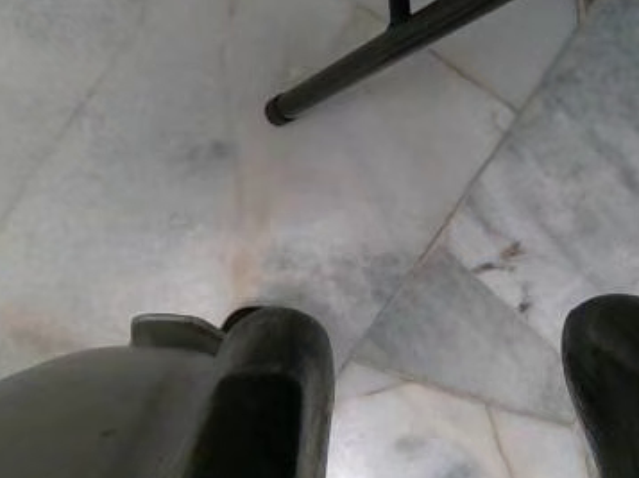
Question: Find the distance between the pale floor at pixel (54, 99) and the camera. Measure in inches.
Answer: ~24.8 inches

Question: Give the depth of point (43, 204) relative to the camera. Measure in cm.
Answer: ~64.0 centimetres

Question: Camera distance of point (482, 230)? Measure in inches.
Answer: ~25.5 inches

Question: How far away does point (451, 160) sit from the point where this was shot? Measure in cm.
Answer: ~64.1 centimetres

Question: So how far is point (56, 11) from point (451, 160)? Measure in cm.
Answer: ~35.8 centimetres

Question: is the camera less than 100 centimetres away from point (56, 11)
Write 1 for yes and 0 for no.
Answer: 1

